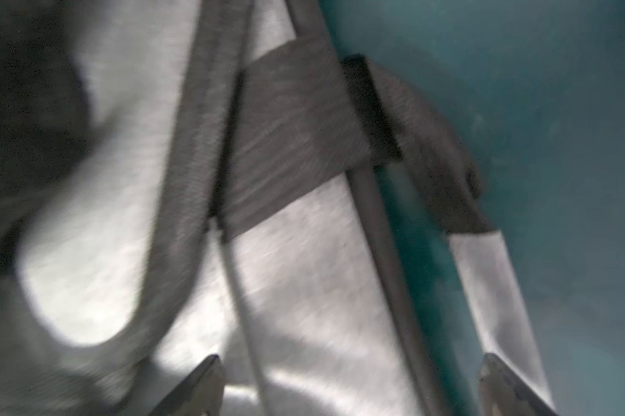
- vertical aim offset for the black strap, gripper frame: up: 67 millimeters
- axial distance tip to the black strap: 21 millimeters
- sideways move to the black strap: left: 11 millimeters
